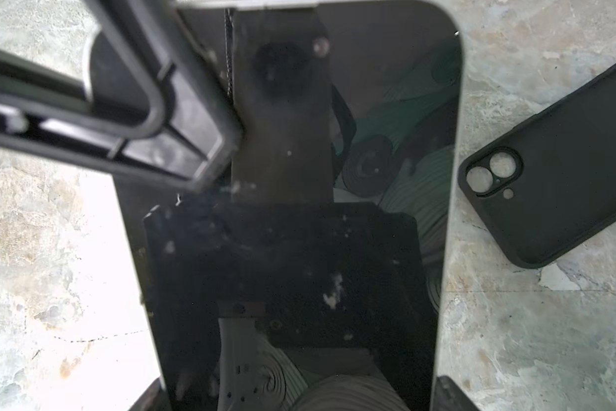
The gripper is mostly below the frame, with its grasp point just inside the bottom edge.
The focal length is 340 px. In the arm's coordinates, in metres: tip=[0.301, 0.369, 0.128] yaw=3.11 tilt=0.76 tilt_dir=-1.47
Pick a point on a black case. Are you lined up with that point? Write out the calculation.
Black case: at (595, 159)
Where the gripper would land, going straight down: (296, 397)
Gap right in the picture ≈ 0.176 m
Gap up in the picture ≈ 0.107 m
Picture right, in the arm's axes = (cos(yaw), sin(yaw)) = (cos(3.11), sin(3.11)) = (-1.000, 0.032)
Picture up, in the arm's axes = (-sin(yaw), cos(yaw)) = (-0.032, -1.000)
Move = gap right × picture right + gap up × picture up = 0.176 × (-1.000, 0.032) + 0.107 × (-0.032, -1.000) = (-0.179, -0.101) m
Target = tip + move = (0.301, 0.369) + (-0.179, -0.101) = (0.122, 0.268) m
Length of the move = √((-0.179)² + (-0.101)²) = 0.206 m
Lined up (within 0.02 m)? 0.206 ≥ 0.02, so no
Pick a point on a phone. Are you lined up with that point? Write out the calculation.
Phone: at (301, 247)
Where the gripper would land, going straight down: (296, 397)
Gap right in the picture ≈ 0.005 m
Gap up in the picture ≈ 0.034 m
Picture right, in the arm's axes = (cos(yaw), sin(yaw)) = (cos(3.11), sin(3.11)) = (-1.000, 0.032)
Picture up, in the arm's axes = (-sin(yaw), cos(yaw)) = (-0.032, -1.000)
Move = gap right × picture right + gap up × picture up = 0.005 × (-1.000, 0.032) + 0.034 × (-0.032, -1.000) = (-0.006, -0.034) m
Target = tip + move = (0.301, 0.369) + (-0.006, -0.034) = (0.295, 0.335) m
Length of the move = √((-0.006)² + (-0.034)²) = 0.035 m
Lined up (within 0.02 m)? 0.035 ≥ 0.02, so no
